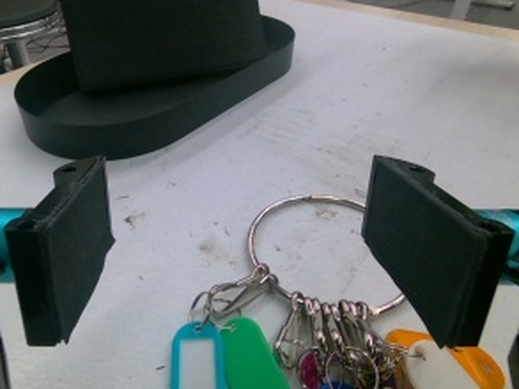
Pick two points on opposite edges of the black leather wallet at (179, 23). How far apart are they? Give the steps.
Physical size ≈ 18.4 cm
Edge pixels: (69, 39), (258, 12)
Size in pixels = √((258 - 69)² + (39 - 12)²) = 191 px
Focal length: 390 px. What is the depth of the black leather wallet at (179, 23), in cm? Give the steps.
Depth = focal length · physical size / size in pixels = 390 · 18.4 / 191 = 37.6 cm
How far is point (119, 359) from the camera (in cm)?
16.5
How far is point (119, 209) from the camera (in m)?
0.239
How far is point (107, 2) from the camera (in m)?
0.338
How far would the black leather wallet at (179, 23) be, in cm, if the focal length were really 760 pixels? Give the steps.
Depth = focal length · physical size / size in pixels = 760 · 18.4 / 191 = 73.2 cm
